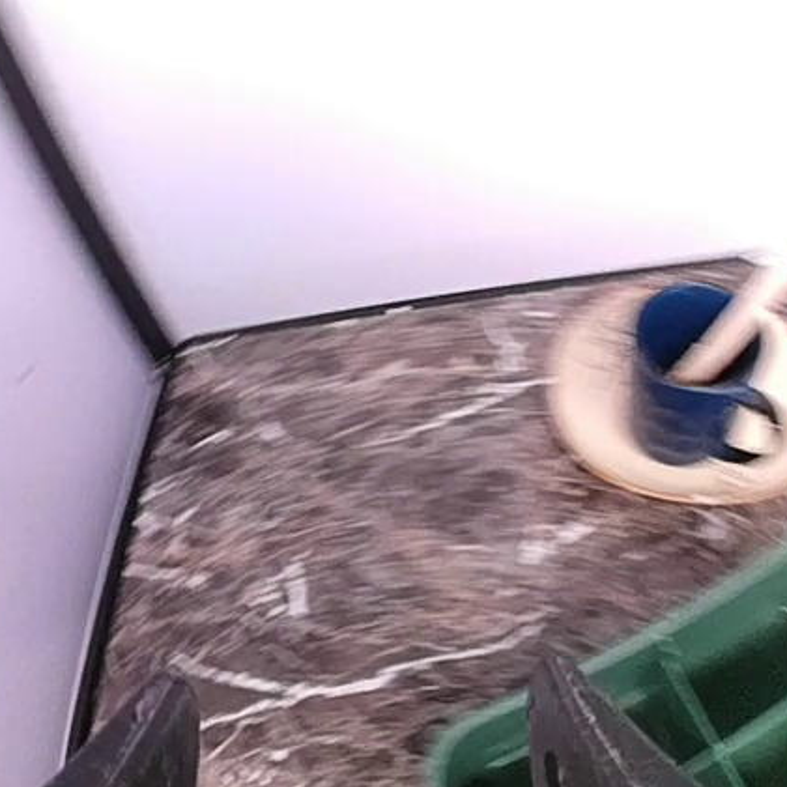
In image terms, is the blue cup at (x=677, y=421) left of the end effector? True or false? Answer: False.
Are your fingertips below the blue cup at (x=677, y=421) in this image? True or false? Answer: True.
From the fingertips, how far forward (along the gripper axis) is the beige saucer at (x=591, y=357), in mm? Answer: 341 mm.
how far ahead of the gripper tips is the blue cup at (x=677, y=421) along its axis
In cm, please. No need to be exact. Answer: 23 cm.
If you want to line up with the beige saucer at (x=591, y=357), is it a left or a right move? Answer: Right.
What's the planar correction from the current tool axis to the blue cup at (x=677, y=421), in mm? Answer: 184 mm right and 82 mm down.
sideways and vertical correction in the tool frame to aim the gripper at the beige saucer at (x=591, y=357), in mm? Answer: 172 mm right and 93 mm down.
